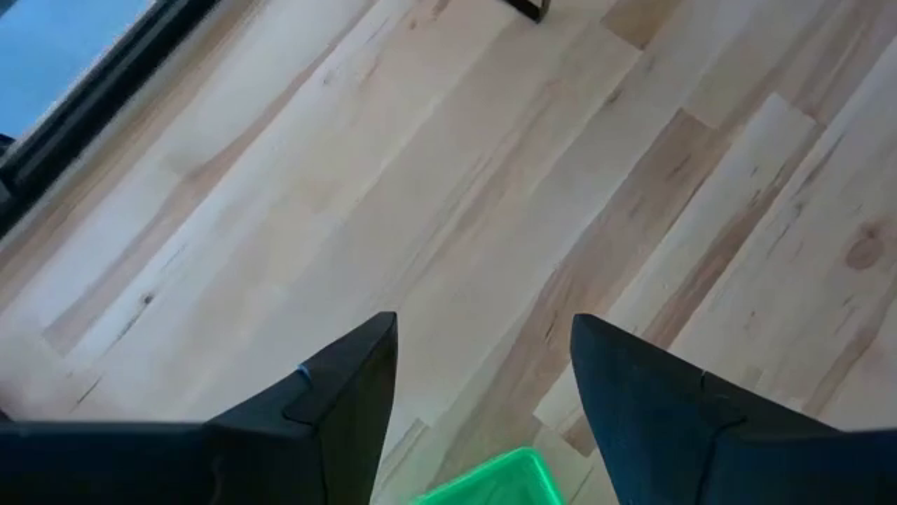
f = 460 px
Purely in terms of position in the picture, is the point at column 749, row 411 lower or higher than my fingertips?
lower

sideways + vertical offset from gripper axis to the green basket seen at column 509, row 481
26 mm to the right / 175 mm down

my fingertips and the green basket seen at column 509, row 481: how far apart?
216 mm

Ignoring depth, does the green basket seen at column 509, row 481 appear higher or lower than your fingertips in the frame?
lower

